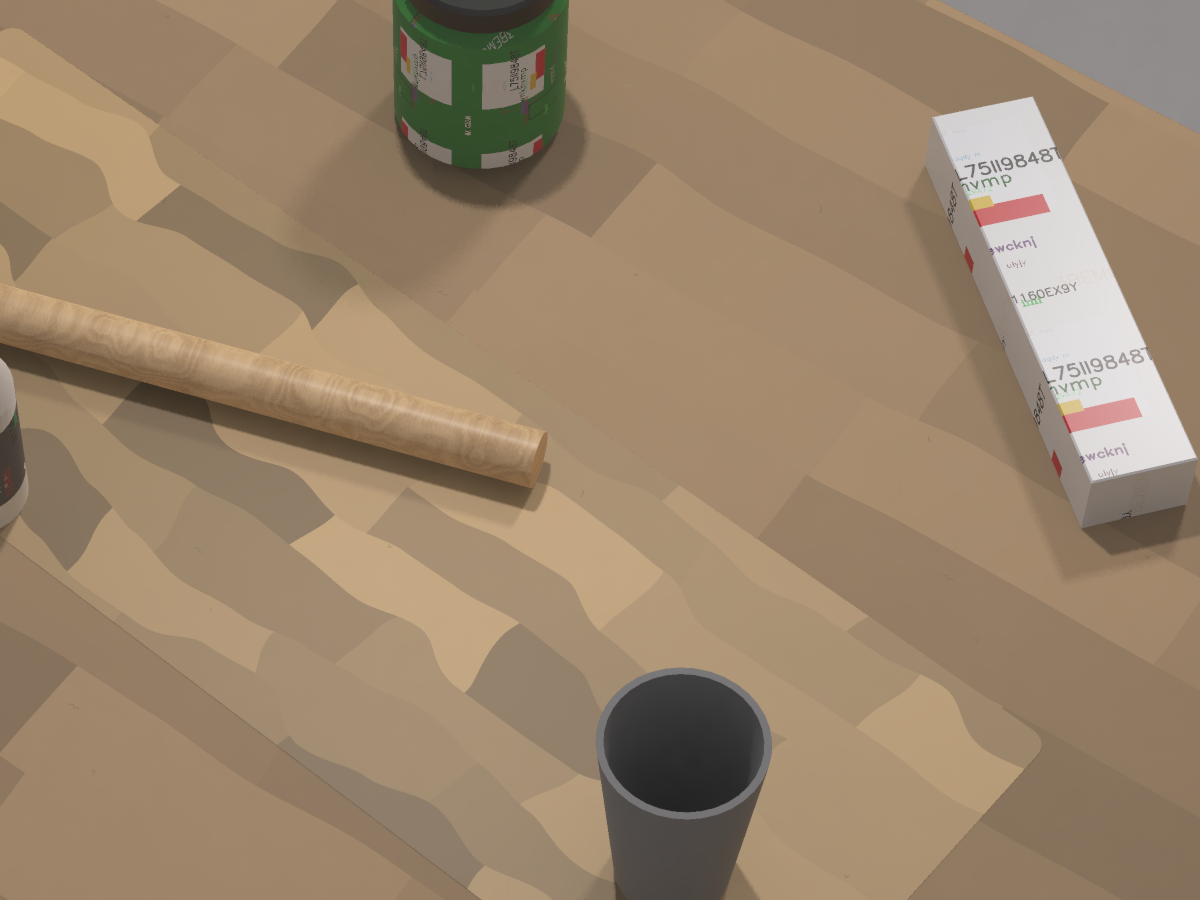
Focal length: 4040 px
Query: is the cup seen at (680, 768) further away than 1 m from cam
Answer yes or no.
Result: yes
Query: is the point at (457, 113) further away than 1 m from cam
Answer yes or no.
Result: yes
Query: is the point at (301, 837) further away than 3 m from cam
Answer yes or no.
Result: no
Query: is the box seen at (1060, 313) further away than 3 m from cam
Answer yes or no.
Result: no
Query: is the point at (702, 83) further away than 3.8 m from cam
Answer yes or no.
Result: no
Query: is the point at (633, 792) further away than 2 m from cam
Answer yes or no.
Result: no
